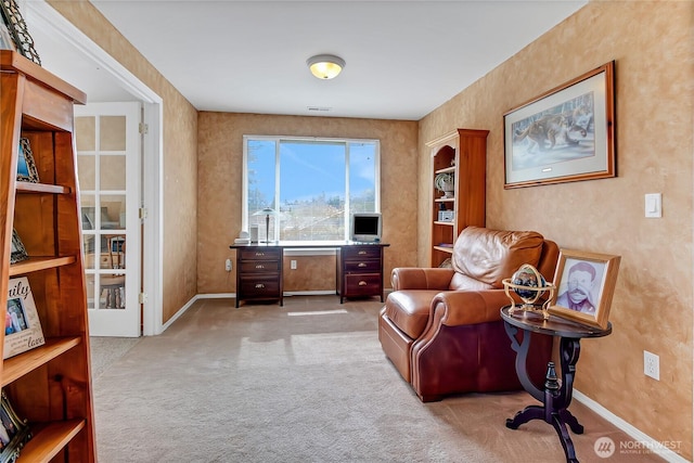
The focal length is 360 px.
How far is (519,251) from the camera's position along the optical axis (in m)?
2.37

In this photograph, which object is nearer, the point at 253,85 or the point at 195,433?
the point at 195,433

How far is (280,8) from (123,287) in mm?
2738

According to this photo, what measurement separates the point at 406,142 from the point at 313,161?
1350 millimetres

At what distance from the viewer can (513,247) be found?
2.39 m

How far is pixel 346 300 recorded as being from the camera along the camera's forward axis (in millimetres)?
4680

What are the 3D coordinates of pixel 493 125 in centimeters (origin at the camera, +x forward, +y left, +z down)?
(330, -133, -96)

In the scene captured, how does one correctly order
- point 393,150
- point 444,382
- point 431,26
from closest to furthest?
point 444,382 < point 431,26 < point 393,150

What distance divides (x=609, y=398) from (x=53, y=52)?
4.31 meters

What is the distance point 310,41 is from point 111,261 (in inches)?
102

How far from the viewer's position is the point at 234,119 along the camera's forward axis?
4.84m

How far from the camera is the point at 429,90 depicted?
12.9 ft

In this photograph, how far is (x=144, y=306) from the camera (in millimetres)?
3381

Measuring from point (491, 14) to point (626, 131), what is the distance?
113 centimetres

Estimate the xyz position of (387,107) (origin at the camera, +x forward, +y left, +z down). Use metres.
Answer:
(4.59, -0.51, -1.56)

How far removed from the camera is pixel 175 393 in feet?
7.52

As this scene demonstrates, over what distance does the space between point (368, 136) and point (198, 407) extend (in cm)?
400

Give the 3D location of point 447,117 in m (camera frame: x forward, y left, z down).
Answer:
(4.31, -1.19, -1.35)

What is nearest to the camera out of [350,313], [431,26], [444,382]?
[444,382]

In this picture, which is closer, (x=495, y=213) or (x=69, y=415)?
(x=69, y=415)

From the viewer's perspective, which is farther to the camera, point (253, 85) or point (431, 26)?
point (253, 85)

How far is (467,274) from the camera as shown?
288cm

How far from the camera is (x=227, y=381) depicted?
8.06 feet
